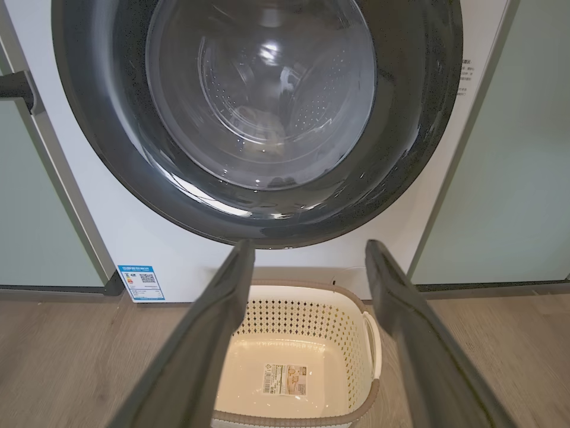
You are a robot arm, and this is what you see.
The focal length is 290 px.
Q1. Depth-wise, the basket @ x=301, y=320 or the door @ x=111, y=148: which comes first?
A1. The door is nearer.

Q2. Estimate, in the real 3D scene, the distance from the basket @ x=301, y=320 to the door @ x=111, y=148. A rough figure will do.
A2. Approximately 45 centimeters.

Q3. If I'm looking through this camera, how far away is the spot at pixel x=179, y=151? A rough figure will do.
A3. I'd say 45 centimeters.

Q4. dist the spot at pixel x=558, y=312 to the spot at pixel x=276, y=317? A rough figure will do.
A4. Approximately 72 centimeters.

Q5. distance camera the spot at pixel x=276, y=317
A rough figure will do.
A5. Depth: 60 centimeters.

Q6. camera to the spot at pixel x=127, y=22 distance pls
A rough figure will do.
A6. Depth: 34 centimeters.

